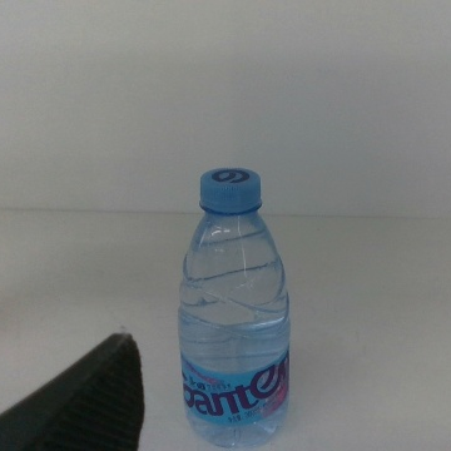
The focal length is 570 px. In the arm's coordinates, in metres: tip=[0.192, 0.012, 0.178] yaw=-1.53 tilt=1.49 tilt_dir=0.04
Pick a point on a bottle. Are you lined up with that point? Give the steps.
Bottle: pixel (233, 295)
Where the gripper would land if lowered straight down: below the picture
Offset right in the picture ~ -0.032 m
Offset up in the picture ~ 0.172 m
Picture right, in the arm's axes = (cos(yaw), sin(yaw)) = (cos(-1.53), sin(-1.53)) = (0.041, -0.999)
Picture up, in the arm's axes = (-sin(yaw), cos(yaw)) = (0.999, 0.041)
Move = offset right * picture right + offset up * picture up = -0.032 * (0.041, -0.999) + 0.172 * (0.999, 0.041) = (0.171, 0.039) m
Target = tip + move = (0.192, 0.012) + (0.171, 0.039) = (0.363, 0.051) m
Distance to move = sqrt(0.171**2 + 0.039**2) = 0.175 m
Lined up (within 0.02 m)? 0.175 >= 0.02, so no
